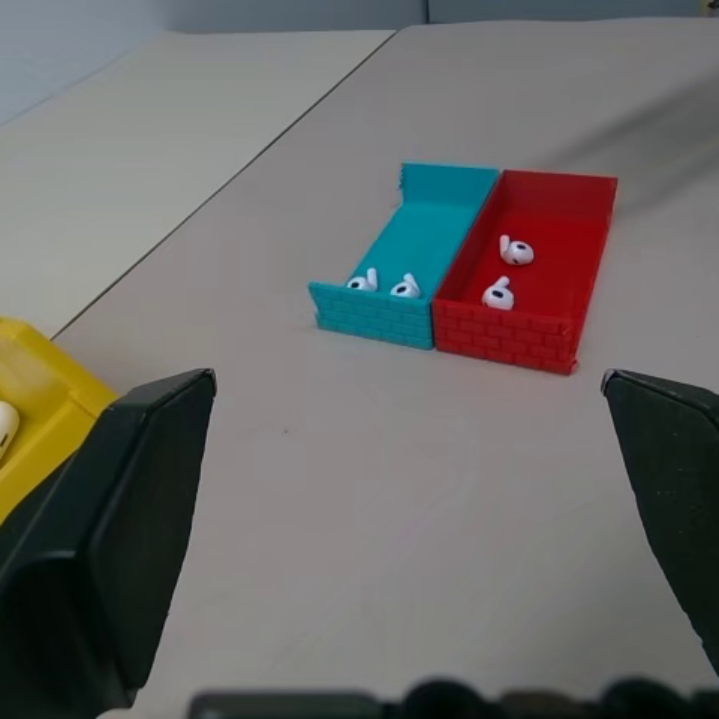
Operator: Quick one: the red tray seen at x=551, y=210 narrower than 20 centimetres?
(A) Yes
(B) No
Robot: A
Operator: Which direction must the red tray seen at x=551, y=210 be moved, horizontally, to be centred in the photograph?
(A) right
(B) left
Robot: B
